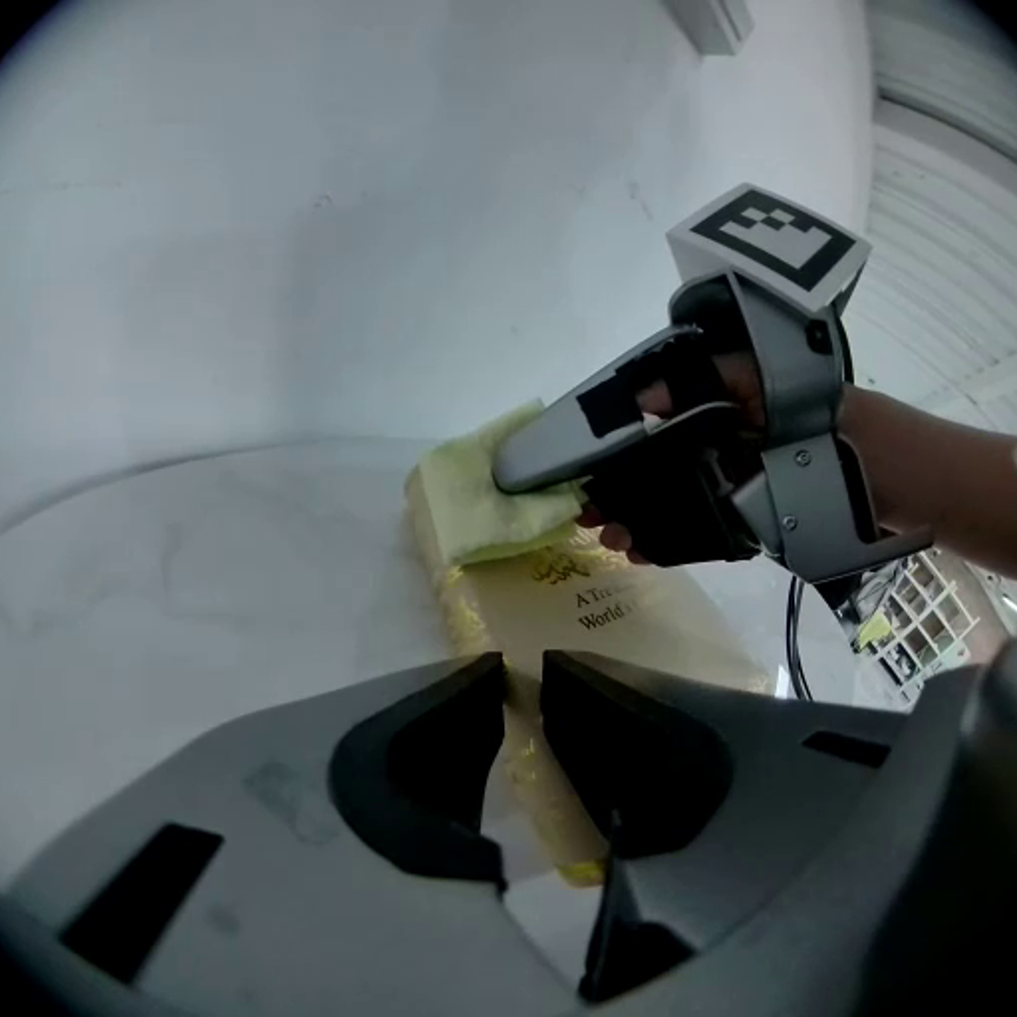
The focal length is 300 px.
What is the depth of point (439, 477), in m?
0.16
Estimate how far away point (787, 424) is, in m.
0.07
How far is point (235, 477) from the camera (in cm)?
15.5
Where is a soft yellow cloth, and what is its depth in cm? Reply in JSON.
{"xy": [481, 525], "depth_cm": 14.5}
